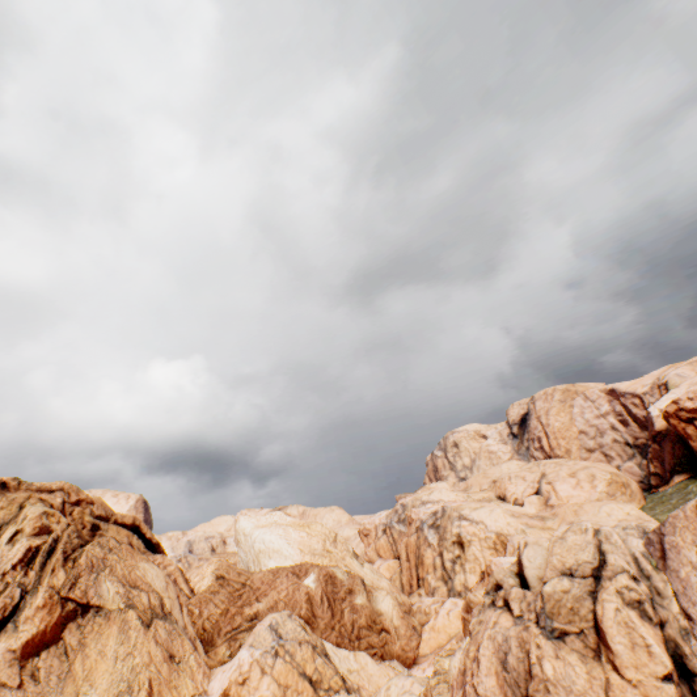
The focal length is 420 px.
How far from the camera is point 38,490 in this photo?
3930cm

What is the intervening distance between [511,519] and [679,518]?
49343mm

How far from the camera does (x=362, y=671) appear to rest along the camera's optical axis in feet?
134

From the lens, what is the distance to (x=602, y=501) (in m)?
69.2

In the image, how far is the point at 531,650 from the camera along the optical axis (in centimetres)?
1965

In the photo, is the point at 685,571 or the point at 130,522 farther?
the point at 130,522

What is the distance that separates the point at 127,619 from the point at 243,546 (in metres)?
26.9

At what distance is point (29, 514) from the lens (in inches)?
1316

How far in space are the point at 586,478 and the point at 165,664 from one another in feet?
217

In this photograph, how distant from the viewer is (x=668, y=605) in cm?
1871

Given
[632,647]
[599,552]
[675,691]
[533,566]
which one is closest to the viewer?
[675,691]

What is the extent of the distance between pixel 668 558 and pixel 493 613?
8472 mm

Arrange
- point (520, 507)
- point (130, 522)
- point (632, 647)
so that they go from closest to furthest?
point (632, 647), point (130, 522), point (520, 507)

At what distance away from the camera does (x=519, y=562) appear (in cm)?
2560

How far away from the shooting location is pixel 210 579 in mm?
66609

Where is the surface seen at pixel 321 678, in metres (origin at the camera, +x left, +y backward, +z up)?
(2.51, -36.35, -28.04)

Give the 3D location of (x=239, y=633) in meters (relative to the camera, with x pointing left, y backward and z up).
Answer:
(10.57, -39.76, -26.98)

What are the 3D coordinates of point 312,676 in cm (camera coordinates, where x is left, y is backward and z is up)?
(326, -3597, -2768)

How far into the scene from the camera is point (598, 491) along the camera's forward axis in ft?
230

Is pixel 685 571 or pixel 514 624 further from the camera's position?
pixel 514 624

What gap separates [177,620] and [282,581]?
1059cm

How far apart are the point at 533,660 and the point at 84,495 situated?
43.0 meters

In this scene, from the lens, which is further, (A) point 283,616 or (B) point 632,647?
(A) point 283,616
